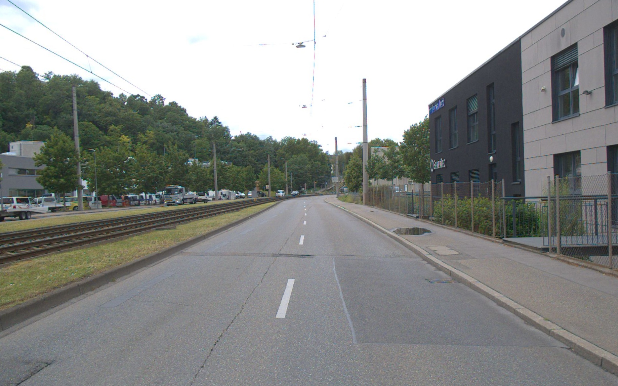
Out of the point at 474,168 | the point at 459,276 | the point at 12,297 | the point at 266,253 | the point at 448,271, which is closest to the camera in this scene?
the point at 12,297

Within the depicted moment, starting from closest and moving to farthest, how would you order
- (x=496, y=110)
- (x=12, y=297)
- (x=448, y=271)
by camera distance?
1. (x=12, y=297)
2. (x=448, y=271)
3. (x=496, y=110)

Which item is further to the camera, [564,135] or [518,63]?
[518,63]

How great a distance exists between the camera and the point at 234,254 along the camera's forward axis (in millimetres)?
13260

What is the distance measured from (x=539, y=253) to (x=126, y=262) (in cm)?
868

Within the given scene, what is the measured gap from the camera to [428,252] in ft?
43.2

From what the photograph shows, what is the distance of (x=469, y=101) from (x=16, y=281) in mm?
26403

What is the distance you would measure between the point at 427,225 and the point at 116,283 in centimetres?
1507

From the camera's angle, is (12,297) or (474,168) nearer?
(12,297)

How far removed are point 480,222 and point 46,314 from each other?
56.3 feet

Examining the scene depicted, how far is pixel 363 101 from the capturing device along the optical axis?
56152 millimetres

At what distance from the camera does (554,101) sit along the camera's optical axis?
19.8m

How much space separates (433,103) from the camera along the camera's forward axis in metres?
39.0

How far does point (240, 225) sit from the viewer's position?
24477mm

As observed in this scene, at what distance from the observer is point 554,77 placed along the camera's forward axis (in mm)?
19746

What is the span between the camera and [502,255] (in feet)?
38.9

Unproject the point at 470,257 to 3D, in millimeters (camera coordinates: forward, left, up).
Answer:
(12121, -3611, -1368)

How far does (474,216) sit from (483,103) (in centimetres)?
898

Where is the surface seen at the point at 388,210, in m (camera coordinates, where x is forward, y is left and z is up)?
(35.88, -5.25, -1.08)

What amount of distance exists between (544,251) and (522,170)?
39.5 ft

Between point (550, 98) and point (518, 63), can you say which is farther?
point (518, 63)

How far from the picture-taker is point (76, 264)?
11.0 meters

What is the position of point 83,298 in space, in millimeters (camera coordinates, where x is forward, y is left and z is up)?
(7820, 3233, -1444)
